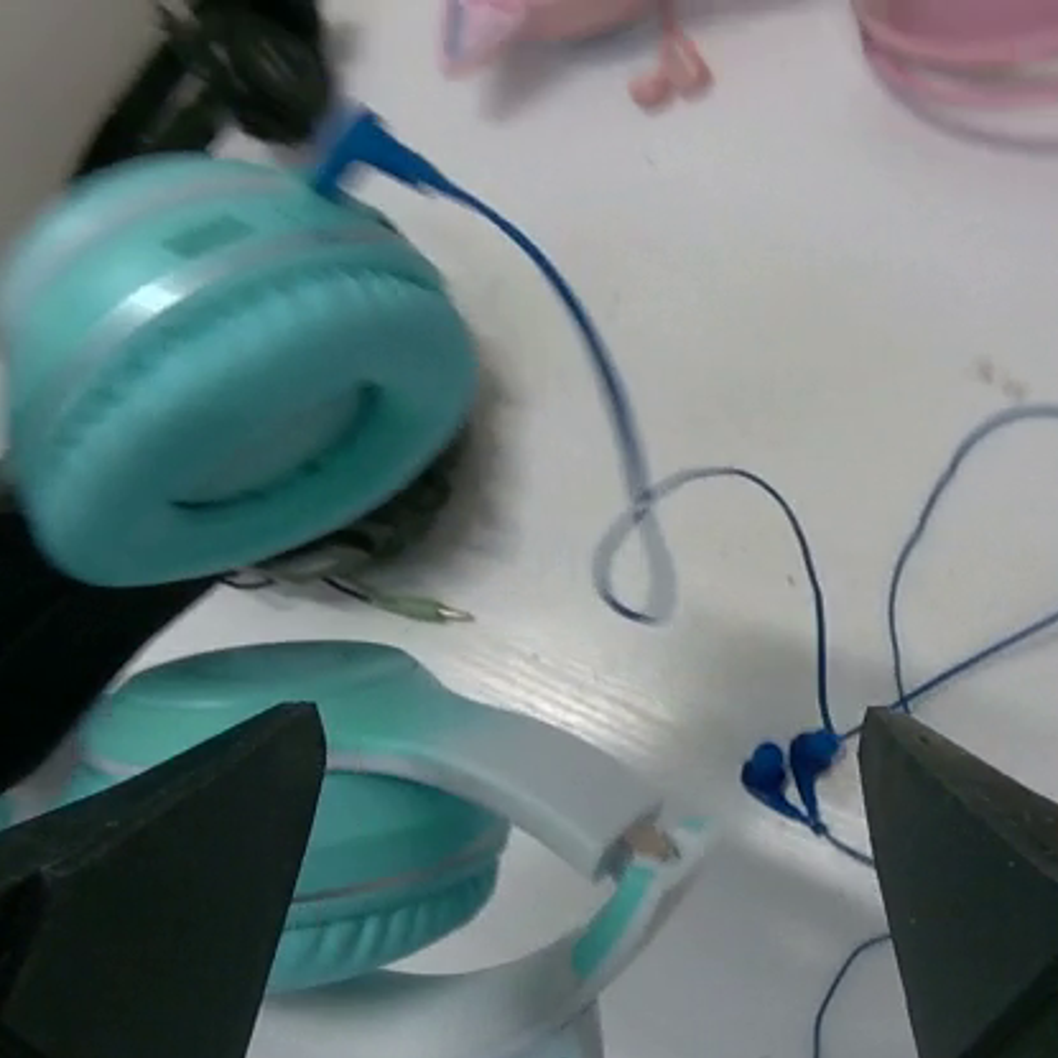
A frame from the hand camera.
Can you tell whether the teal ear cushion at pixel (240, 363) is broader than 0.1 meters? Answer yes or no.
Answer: No.
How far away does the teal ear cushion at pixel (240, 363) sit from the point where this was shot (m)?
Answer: About 0.151 meters.
